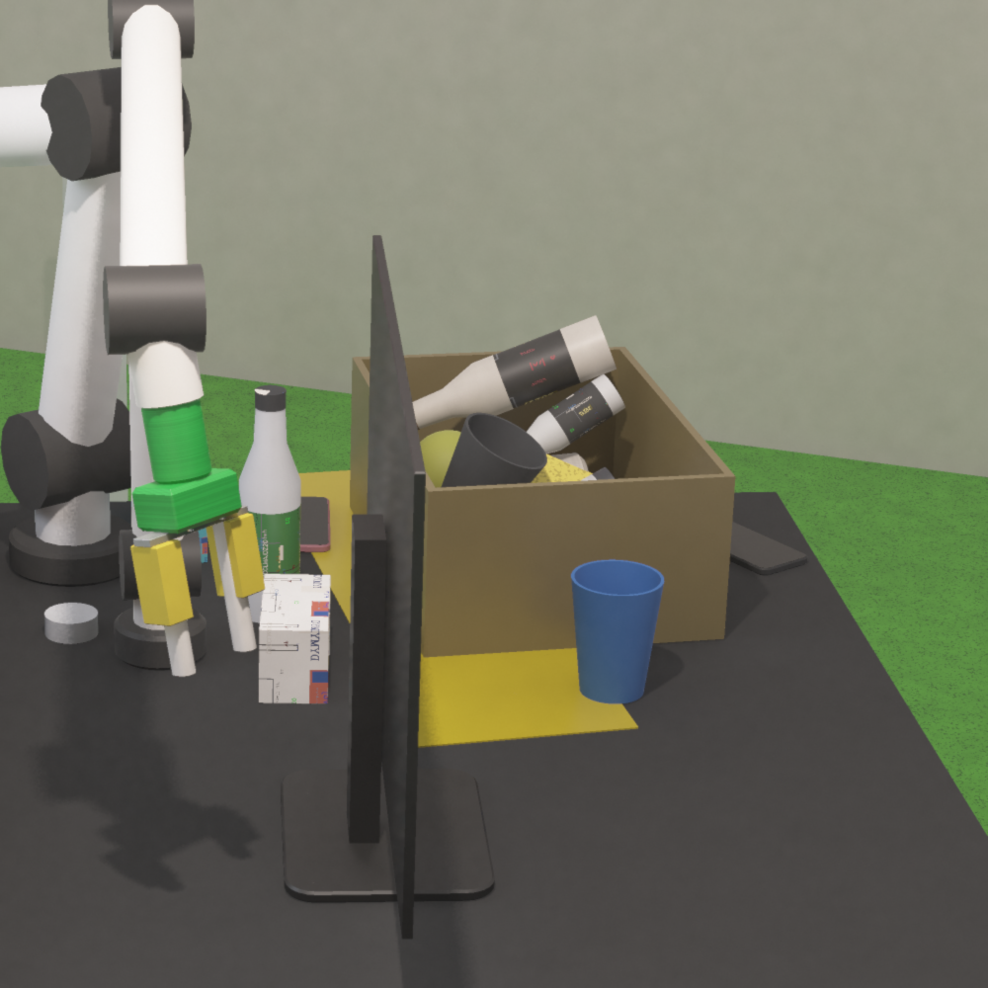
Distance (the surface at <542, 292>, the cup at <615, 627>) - 11 ft
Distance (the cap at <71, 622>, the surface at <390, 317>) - 2 ft
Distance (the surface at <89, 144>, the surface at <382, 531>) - 2 ft
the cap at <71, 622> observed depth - 9 ft
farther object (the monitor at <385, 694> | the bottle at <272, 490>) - the bottle
